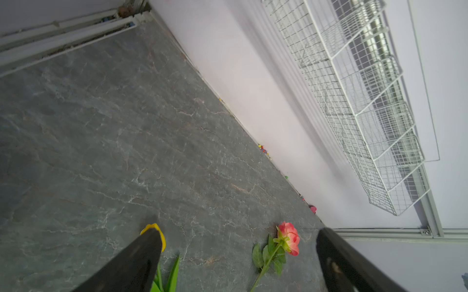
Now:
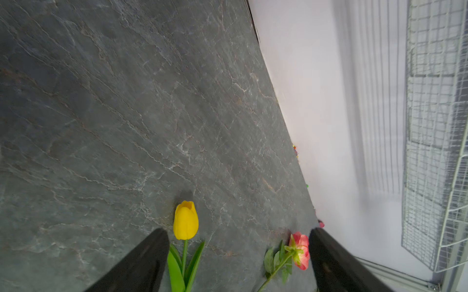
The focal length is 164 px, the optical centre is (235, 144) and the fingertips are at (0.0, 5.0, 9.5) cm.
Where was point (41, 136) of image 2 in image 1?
[3, 209]
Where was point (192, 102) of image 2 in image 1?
[139, 141]
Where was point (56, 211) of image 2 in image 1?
[28, 264]
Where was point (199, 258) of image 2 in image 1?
[178, 272]
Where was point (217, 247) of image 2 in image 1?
[196, 257]
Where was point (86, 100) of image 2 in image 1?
[37, 169]
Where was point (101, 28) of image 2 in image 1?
[40, 110]
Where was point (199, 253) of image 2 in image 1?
[176, 268]
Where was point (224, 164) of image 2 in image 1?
[185, 182]
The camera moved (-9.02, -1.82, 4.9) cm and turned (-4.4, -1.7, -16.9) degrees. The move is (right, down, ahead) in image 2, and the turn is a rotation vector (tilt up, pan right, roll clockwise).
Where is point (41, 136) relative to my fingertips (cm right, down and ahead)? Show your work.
Match in image 1: (3, 209)
Lens distortion: small
Without the rotation = (3, 209) rotated by (4.4, 1.7, 16.9) degrees = (13, 128)
Disparity in x = 13 - 41 = -28 px
Pixels from centre = 13 - 235 = -222 px
Depth = (focal length × move right - pixels from centre × move ahead) / disparity = (164 × (-9.02) - (-222) × 4.9) / (-28) = (-1479.28 - (-1087.8)) / (-28) = -391.48 / (-28) = 14.0 cm
Right of the camera = (x - centre x) × depth / focal length = (41 - 235) × 14.0 / 164 = -16.6 cm
Down from the camera = (y - centre y) × depth / focal length = (136 - 144) × 14.0 / 164 = -0.7 cm
Offset = (right, down, depth) - fingertips = (-16.6, -0.7, 14.0) - (0.0, 5.0, 9.5) = (-16.6, -5.7, 4.5) cm
Between the fingers? no
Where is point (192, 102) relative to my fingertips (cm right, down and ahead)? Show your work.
Match in image 1: (139, 141)
Lens distortion: small
Without the rotation = (139, 141) rotated by (4.4, 1.7, 16.9) degrees = (151, 102)
Disparity in x = 151 - 192 = -41 px
Pixels from centre = 151 - 235 = -84 px
Depth = (focal length × move right - pixels from centre × move ahead) / disparity = (164 × (-9.02) - (-84) × 4.9) / (-41) = (-1479.28 - (-411.6)) / (-41) = -1067.68 / (-41) = 26.0 cm
Right of the camera ≈ -6.9 cm
Down from the camera ≈ -6.2 cm
Offset = (right, down, depth) - fingertips = (-6.9, -6.2, 26.0) - (0.0, 5.0, 9.5) = (-6.9, -11.2, 16.5) cm
Between the fingers? no
